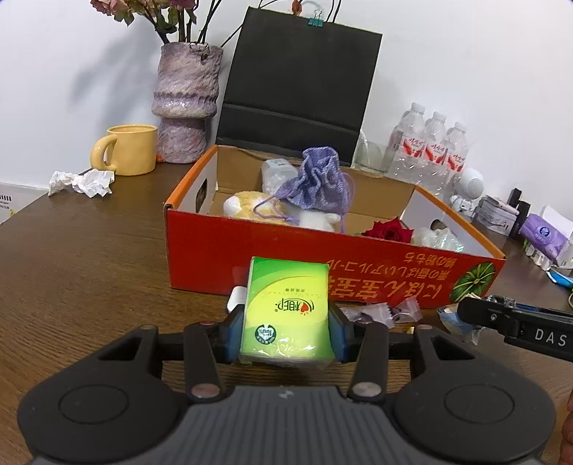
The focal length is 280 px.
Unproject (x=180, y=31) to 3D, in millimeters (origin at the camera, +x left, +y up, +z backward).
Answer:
(185, 356, -362)

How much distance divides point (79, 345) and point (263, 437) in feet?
0.54

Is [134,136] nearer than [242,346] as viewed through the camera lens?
No

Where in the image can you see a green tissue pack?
[287,309]

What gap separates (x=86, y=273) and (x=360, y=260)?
0.759ft

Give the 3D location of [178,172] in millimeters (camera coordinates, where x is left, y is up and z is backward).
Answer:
(192, 109, -458)

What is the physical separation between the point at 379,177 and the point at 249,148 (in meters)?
0.23

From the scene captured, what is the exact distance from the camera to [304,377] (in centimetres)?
15.8

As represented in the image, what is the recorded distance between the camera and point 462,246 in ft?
0.97

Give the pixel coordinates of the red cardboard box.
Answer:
[273,254]

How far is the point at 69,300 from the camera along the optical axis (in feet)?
0.53

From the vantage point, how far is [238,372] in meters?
0.15

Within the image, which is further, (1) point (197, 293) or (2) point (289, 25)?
(2) point (289, 25)

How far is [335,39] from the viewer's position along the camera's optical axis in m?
0.40

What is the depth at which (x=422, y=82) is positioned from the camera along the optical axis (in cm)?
51.3

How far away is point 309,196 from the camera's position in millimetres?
229

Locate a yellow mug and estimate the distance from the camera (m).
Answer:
[128, 150], 0.383 m

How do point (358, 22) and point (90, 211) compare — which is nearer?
point (90, 211)

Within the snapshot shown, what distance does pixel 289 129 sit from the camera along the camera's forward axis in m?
0.47

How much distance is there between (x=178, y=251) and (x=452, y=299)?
0.850 feet
